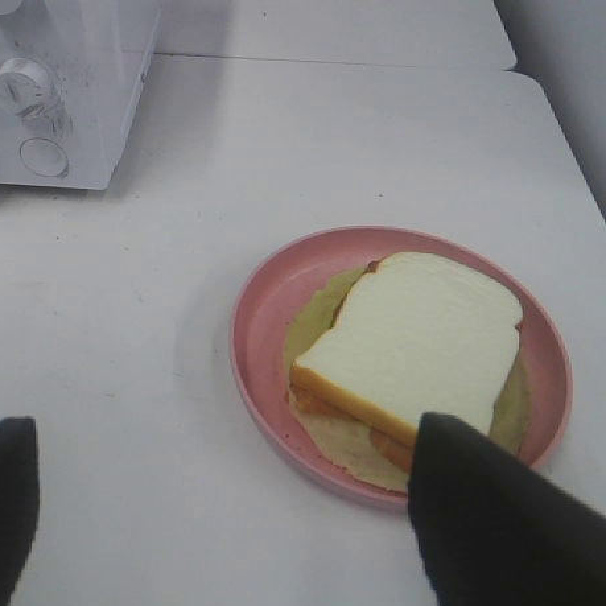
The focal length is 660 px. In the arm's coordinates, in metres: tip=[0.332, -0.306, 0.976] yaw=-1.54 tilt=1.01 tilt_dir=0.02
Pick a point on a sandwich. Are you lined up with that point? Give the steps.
Sandwich: at (411, 349)
Where the gripper would land if it went straight down: below the picture
Gap right in the picture ≈ 0.117 m
Gap up in the picture ≈ 0.155 m
Picture right, in the arm's axes = (cos(yaw), sin(yaw)) = (cos(-1.54), sin(-1.54)) = (0.031, -1.000)
Picture up, in the arm's axes = (-sin(yaw), cos(yaw)) = (1.000, 0.031)
Move = gap right × picture right + gap up × picture up = 0.117 × (0.031, -1.000) + 0.155 × (1.000, 0.031) = (0.159, -0.112) m
New position = tip + move = (0.332, -0.306) + (0.159, -0.112) = (0.491, -0.418) m
Length of the move = √(0.159² + (-0.112)²) = 0.194 m
Lined up (within 0.02 m)? 0.194 ≥ 0.02, so no
